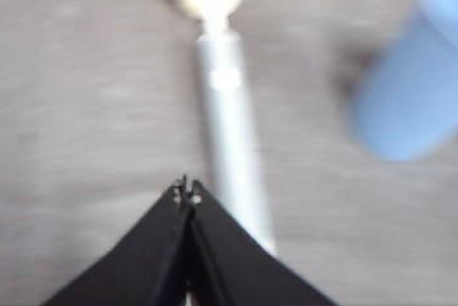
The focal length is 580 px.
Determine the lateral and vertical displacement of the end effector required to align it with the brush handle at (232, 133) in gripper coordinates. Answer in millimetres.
Move 26 millimetres to the right and 71 millimetres down.
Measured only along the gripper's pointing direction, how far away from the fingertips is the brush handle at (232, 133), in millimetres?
Estimated 186 millimetres.
